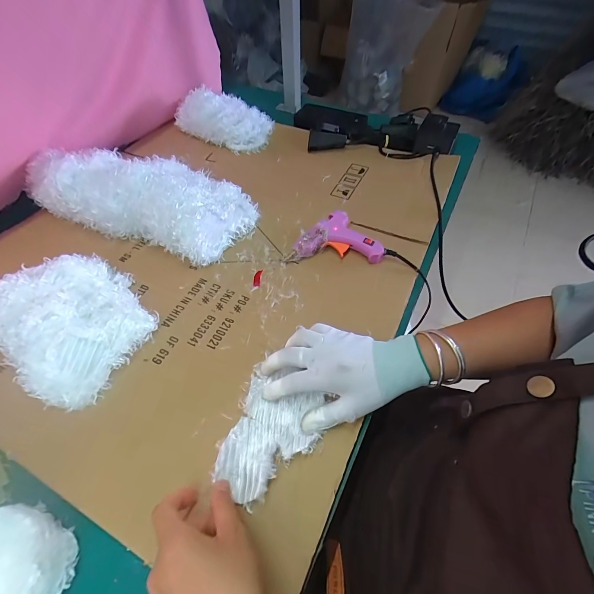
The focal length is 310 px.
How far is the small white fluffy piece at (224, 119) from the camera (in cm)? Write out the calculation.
Edge pixels: (179, 105), (270, 138)
Physical span ≈ 20.1 cm
Span in pixels = sqrt((270 - 179)^2 + (138 - 105)^2) = 97 px
Depth = focal length * physical span / span in pixels = 310 * 20.1 / 97 = 64.2 cm
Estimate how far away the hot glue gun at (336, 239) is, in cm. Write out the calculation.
Edge pixels: (293, 248), (385, 250)
Physical span ≈ 14.0 cm
Span in pixels = sqrt((385 - 293)^2 + (250 - 248)^2) = 92 px
Depth = focal length * physical span / span in pixels = 310 * 14.0 / 92 = 47.2 cm
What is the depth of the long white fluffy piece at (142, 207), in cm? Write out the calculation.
Edge pixels: (33, 159), (251, 233)
Physical span ≈ 37.3 cm
Span in pixels = sqrt((251 - 33)^2 + (233 - 159)^2) = 230 px
Depth = focal length * physical span / span in pixels = 310 * 37.3 / 230 = 50.3 cm
